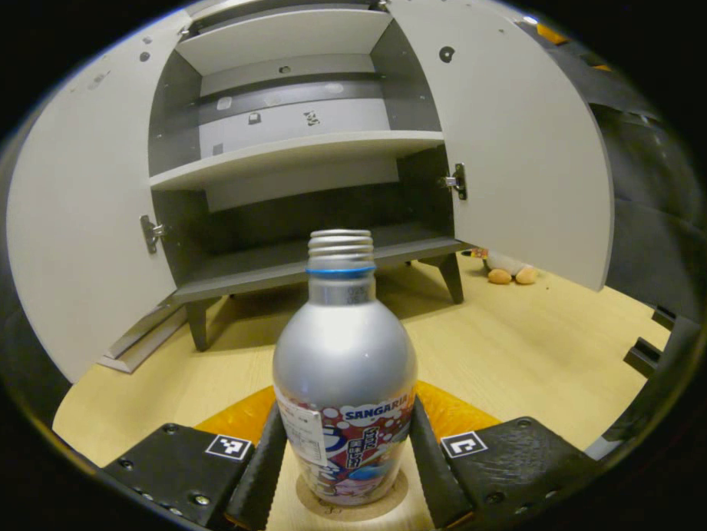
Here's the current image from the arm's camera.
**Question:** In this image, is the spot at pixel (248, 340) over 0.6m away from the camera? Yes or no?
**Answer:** No

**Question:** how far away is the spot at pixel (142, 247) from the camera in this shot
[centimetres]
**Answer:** Roughly 22.0cm

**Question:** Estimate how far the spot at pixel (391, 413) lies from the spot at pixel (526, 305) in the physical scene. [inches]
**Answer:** Roughly 15.1in

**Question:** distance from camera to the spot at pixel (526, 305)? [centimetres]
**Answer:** Roughly 33.9cm

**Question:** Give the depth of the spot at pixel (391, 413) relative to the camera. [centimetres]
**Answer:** Roughly 8.0cm

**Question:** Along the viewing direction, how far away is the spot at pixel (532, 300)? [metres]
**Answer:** Roughly 0.347m

